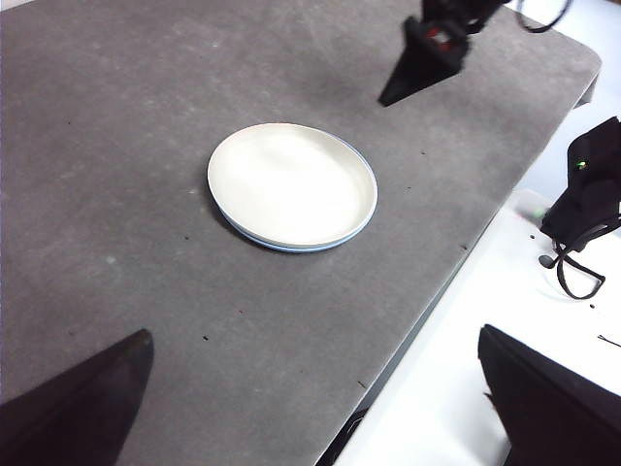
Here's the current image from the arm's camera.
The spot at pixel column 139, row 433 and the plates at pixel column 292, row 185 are 31.1cm apart.
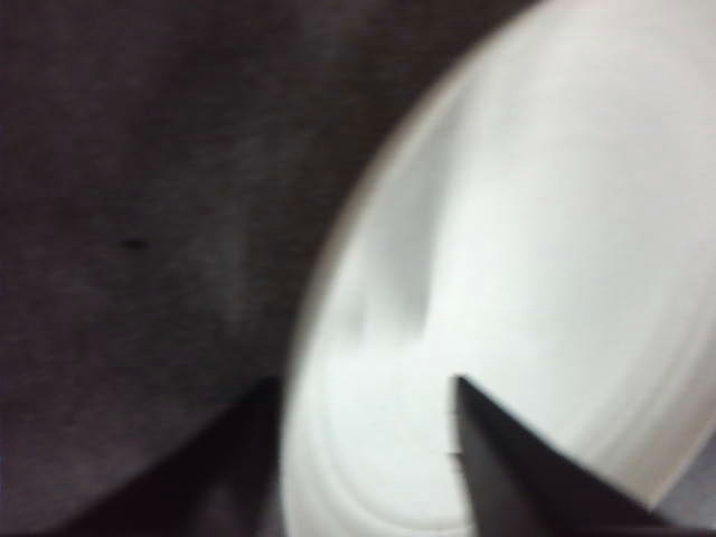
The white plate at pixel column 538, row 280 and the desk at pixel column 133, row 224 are 11.3cm apart.
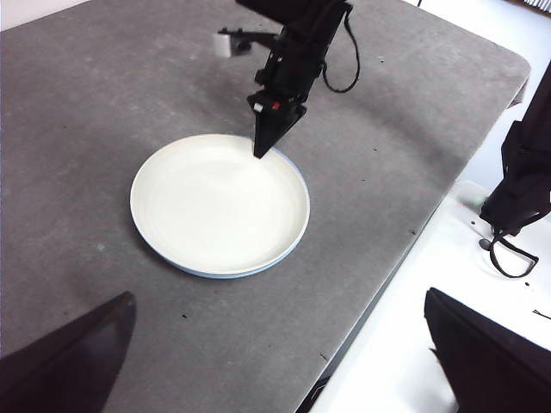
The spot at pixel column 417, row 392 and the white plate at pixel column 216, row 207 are 31.6cm apart.
